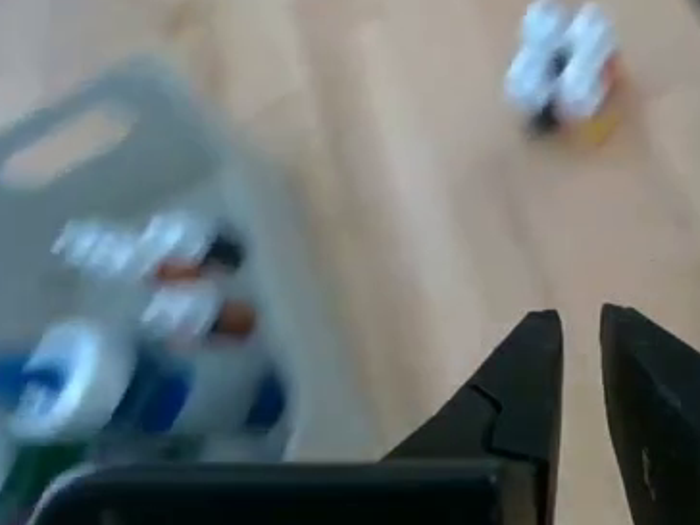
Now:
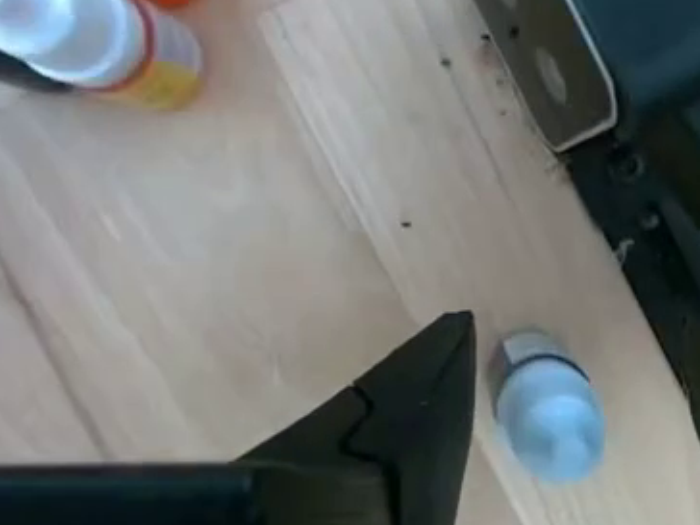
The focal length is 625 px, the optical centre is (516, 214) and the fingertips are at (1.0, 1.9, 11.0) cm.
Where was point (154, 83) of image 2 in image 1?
[597, 128]
